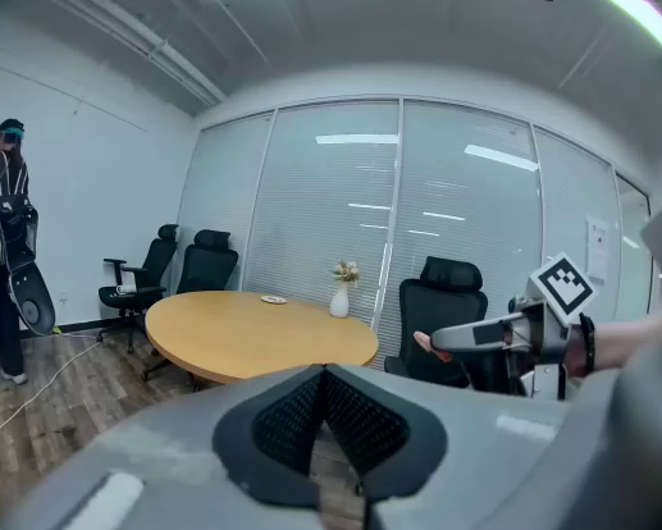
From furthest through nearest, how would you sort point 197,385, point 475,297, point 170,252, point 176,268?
1. point 176,268
2. point 170,252
3. point 197,385
4. point 475,297

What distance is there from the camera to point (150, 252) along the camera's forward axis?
1.566 meters

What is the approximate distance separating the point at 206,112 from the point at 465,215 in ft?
9.513

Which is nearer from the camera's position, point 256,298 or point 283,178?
point 256,298

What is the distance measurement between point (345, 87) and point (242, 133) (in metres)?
1.050

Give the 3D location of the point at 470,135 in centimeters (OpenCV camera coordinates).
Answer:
(102.9, -93.2, 108.8)

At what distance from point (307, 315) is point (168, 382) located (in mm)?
1184

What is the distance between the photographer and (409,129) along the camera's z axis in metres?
1.197

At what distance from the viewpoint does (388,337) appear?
121.7 centimetres

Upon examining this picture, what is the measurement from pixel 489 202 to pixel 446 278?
653 mm

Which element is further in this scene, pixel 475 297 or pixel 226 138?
pixel 226 138

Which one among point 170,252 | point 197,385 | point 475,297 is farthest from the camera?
point 170,252

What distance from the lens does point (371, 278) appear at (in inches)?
49.69

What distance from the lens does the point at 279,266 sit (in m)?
1.438

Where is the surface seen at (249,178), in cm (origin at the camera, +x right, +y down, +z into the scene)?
(-70.8, -76.1, 151.3)

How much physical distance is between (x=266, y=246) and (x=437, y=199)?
4.181 feet

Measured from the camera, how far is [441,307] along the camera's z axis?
0.977 m

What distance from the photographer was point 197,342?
0.463 metres

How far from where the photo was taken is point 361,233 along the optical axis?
128.4 centimetres

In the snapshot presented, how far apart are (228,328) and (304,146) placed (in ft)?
4.686

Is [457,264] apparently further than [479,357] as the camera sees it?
Yes

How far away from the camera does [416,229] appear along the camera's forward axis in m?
1.190

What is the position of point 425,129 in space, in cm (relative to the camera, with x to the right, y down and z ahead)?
(70.3, -97.4, 117.0)
